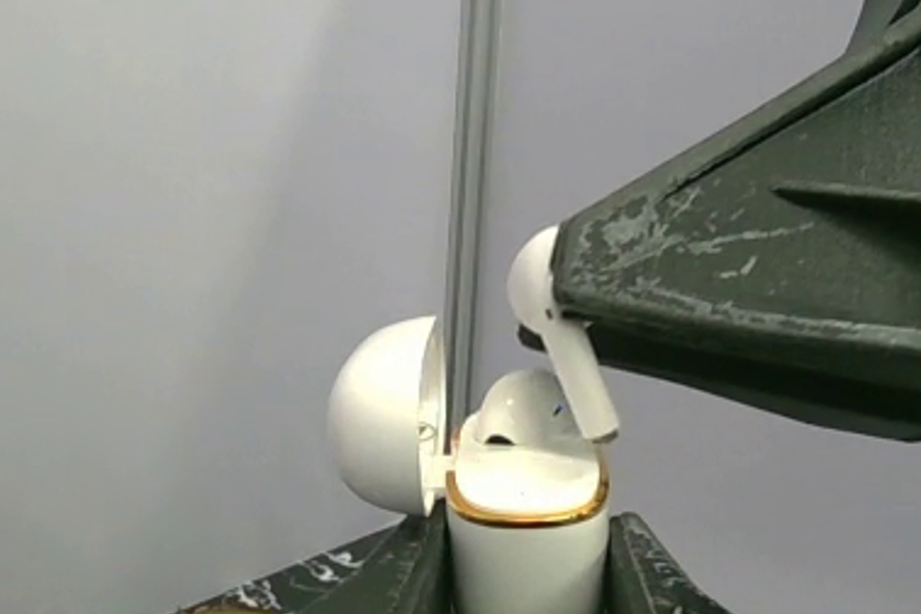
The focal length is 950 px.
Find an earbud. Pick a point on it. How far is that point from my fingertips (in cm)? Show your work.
Where the fingertips would meet: pixel (524, 537), depth ≈ 14.9 cm
Earbud: pixel (529, 283), depth ≈ 13.6 cm
Forward = object depth − fingertip depth = 13.6 − 14.9 = -1.3 cm
Right of the fingertips ≈ 0.1 cm
Down from the fingertips ≈ -3.8 cm
Straight-line distance = √(forward² + right² + down²) = √((-1.3)² + 0.1² + (-3.8)²) = 4.0 cm
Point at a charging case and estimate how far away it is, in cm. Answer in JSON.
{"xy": [525, 503], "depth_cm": 12.2}
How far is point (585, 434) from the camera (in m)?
0.136
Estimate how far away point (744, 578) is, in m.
0.944
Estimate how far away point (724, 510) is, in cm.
94.3
